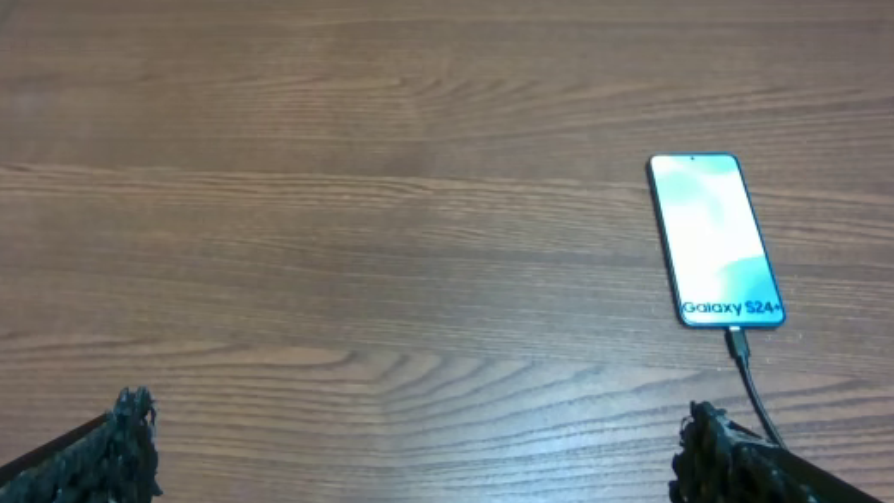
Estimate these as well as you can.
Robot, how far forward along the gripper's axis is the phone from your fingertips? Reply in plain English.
It's 311 mm.
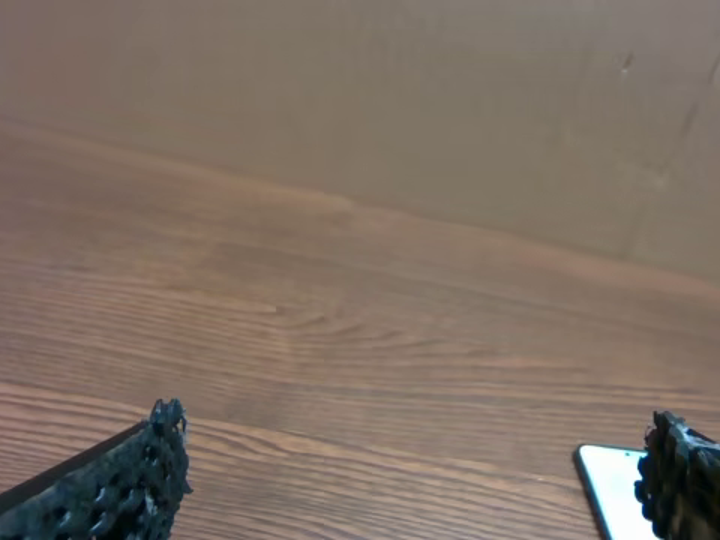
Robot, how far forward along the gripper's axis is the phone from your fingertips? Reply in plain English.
It's 156 mm.
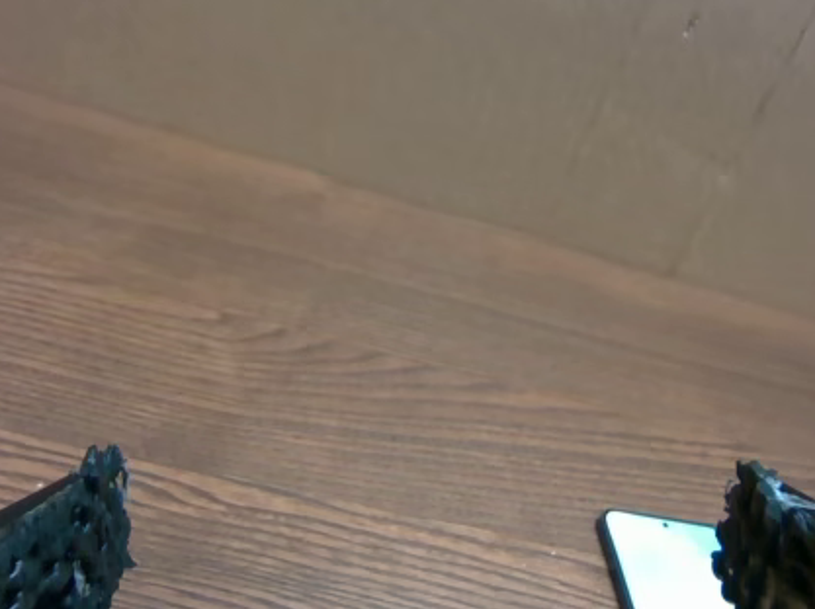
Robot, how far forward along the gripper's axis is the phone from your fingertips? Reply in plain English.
It's 136 mm.
